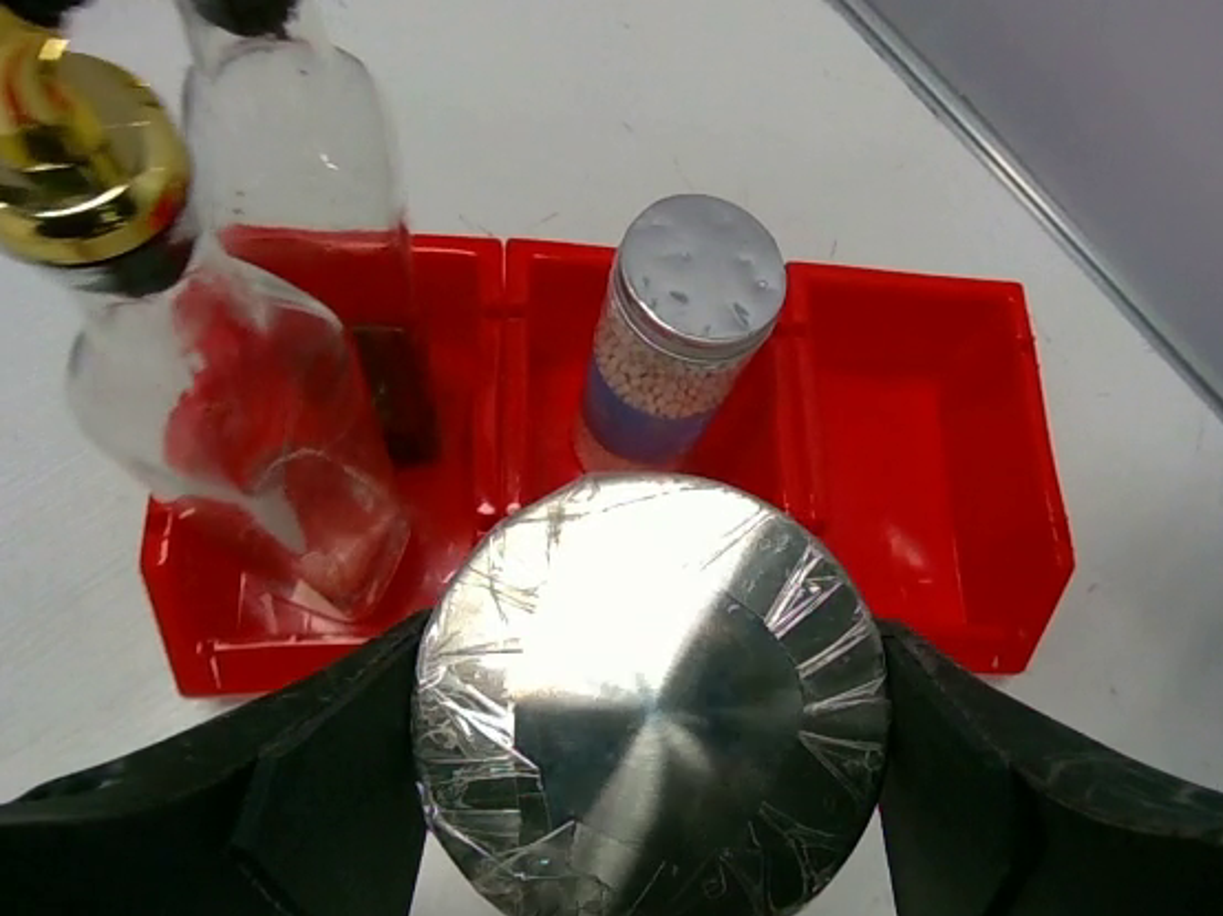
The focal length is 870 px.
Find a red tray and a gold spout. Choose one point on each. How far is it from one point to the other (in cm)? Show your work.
Red tray: pixel (886, 420), depth ~ 46.0 cm
Gold spout: pixel (96, 166), depth ~ 13.4 cm
Gap in the image plane ~ 19.7 cm
Depth gap = 46.0 - 13.4 = 32.6 cm
Straight-line distance = sqrt(gap in the image plane**2 + depth gap**2) = sqrt(19.7**2 + 32.6**2) = 38.1 cm
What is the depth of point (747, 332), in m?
0.29
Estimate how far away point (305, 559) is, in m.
0.28
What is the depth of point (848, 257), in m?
0.49
